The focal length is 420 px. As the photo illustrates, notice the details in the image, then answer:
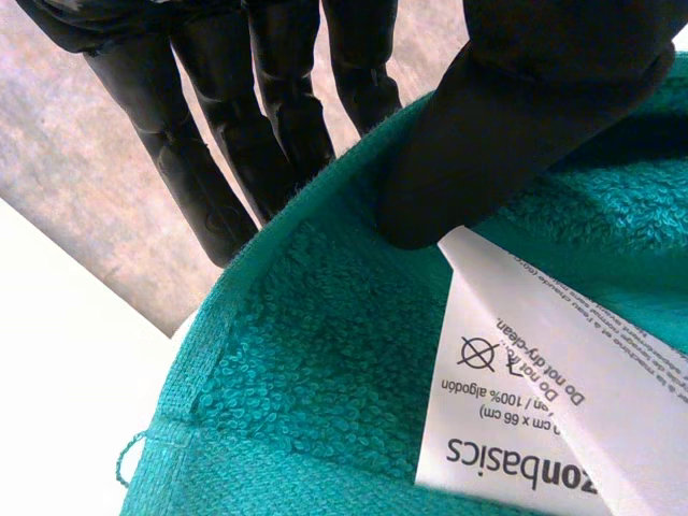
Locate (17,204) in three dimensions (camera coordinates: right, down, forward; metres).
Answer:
(-0.471, -0.082, 0.602)

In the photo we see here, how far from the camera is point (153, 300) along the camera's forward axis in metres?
0.695

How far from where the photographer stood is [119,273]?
66.9cm

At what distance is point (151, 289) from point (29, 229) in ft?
0.611

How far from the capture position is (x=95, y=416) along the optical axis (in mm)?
560

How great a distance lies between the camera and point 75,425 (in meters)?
0.553

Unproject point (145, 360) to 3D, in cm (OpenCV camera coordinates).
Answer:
(-28.7, 14.3, 60.5)

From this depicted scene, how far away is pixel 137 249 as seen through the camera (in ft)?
2.173

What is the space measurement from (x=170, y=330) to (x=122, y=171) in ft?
0.885

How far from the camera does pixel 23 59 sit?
1.798 ft

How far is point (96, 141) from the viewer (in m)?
0.599

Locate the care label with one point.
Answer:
(538, 399)

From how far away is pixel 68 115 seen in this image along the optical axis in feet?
1.906

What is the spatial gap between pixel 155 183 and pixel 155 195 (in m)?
0.018

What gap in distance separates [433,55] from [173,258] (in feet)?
1.740
